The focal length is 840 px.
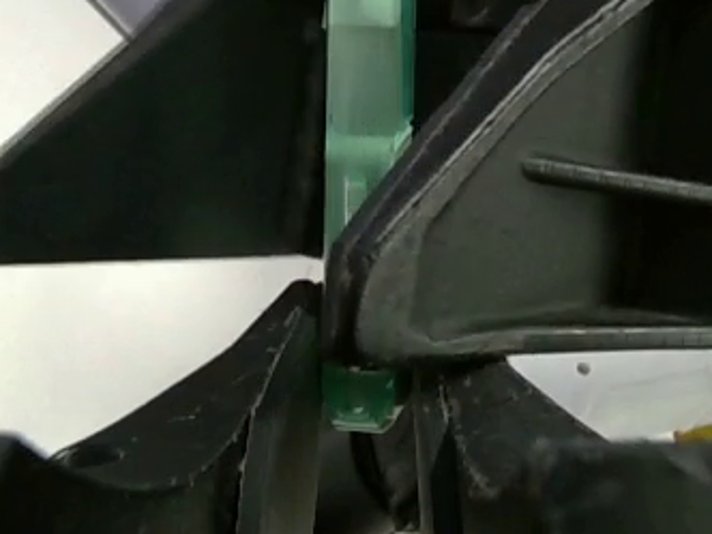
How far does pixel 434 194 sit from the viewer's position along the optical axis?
0.328ft

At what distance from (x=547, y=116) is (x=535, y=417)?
47 millimetres

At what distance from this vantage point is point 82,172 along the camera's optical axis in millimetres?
128

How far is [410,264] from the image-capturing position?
3.93 inches

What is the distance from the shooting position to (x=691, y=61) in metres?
0.134

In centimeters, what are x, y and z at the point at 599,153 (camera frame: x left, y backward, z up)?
(-3.7, -12.6, 1.7)

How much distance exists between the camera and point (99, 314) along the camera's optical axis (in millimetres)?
447

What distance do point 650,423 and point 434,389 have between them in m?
0.350

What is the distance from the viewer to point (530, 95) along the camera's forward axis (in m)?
0.108

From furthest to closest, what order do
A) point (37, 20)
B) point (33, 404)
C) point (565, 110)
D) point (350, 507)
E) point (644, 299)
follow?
point (37, 20) → point (350, 507) → point (33, 404) → point (644, 299) → point (565, 110)

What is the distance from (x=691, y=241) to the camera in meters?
0.134

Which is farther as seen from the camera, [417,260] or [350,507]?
[350,507]

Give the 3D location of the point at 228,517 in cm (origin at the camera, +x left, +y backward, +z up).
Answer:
(0.9, -6.2, -1.8)

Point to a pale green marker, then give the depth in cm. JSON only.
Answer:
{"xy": [367, 84], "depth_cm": 12.3}

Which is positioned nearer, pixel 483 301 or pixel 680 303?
pixel 483 301

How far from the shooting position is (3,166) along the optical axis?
0.390ft

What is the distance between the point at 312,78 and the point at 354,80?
0.041m

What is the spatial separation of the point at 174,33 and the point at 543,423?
0.298 feet
